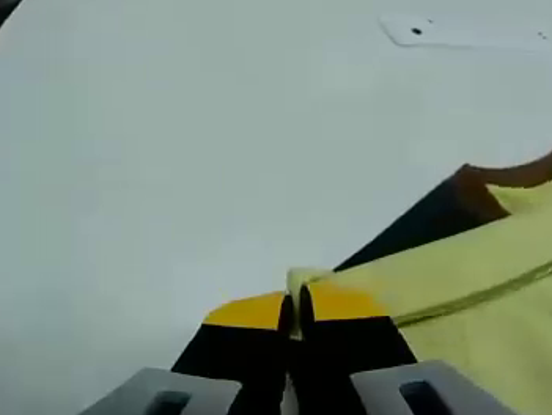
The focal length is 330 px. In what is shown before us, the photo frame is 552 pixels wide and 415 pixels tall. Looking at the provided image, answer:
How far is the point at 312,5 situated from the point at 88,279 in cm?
29.5

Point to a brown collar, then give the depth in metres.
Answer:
(521,172), 0.186 metres

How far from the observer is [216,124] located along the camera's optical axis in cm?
20.3

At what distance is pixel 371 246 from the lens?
0.544 ft

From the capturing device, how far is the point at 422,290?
0.453ft

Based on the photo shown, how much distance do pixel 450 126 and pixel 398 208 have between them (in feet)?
0.27

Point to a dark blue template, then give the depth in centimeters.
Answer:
(430, 219), 17.0 centimeters

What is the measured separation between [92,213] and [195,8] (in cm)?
21.9

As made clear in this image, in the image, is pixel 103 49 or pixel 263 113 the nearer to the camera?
pixel 263 113

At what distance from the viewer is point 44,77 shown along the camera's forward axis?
0.734 feet

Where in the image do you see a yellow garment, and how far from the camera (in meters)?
[524,282], 0.142 meters

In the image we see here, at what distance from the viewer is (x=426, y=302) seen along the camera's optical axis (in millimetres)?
136

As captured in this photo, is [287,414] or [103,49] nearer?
[287,414]

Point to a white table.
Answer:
[209, 77]

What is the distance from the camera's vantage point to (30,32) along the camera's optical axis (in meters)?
0.26

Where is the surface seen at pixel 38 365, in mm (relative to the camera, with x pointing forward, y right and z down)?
(129, -122, 92)

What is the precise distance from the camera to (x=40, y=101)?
210 mm

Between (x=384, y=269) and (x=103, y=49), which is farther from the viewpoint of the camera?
(x=103, y=49)

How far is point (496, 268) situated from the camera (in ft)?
0.47

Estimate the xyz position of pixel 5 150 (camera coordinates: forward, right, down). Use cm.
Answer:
(18.8, -20.4, -3.0)

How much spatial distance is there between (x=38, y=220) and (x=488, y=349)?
0.831 ft
